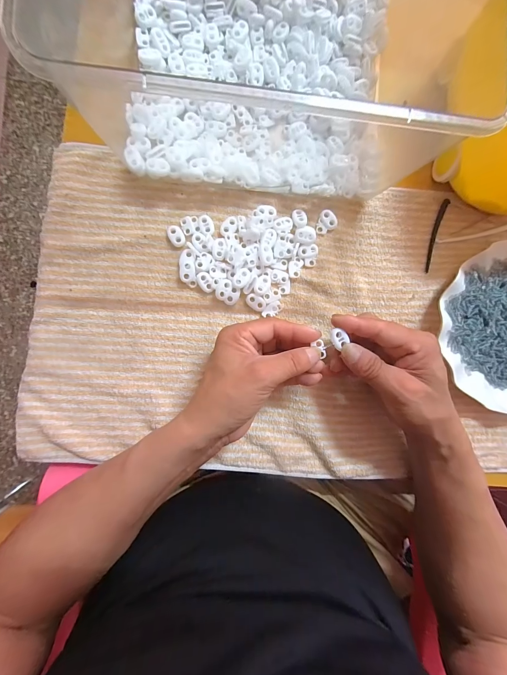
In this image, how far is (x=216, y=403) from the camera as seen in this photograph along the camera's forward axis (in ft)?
0.73

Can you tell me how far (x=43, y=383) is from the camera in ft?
0.94

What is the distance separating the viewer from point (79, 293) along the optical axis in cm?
28.9

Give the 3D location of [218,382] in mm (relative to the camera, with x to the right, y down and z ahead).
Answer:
(-28, 36, 228)

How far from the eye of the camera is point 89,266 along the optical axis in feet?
0.96

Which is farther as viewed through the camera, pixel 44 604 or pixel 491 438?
pixel 491 438

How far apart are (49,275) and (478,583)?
50.6 centimetres

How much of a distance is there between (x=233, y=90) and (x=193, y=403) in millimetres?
210

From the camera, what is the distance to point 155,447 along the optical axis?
23.0 cm

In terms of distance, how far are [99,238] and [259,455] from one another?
0.28 meters

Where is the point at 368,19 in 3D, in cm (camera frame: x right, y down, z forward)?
(11.9, -32.9, 29.4)

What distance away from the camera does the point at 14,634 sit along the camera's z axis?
0.21 metres

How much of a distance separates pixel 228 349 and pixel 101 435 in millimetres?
168

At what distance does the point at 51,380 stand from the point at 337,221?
1.123ft

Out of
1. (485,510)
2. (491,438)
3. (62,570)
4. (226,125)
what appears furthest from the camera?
(491,438)

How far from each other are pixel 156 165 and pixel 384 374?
0.933 feet

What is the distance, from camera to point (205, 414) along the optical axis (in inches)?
8.76

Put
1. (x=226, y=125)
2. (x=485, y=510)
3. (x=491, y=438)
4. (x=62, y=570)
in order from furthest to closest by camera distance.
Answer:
(x=491, y=438), (x=226, y=125), (x=485, y=510), (x=62, y=570)

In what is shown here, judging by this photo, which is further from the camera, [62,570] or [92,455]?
[92,455]

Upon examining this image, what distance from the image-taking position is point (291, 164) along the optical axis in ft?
0.98

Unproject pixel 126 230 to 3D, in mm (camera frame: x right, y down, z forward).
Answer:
(-132, -112, 296)

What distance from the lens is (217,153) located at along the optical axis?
0.29 m
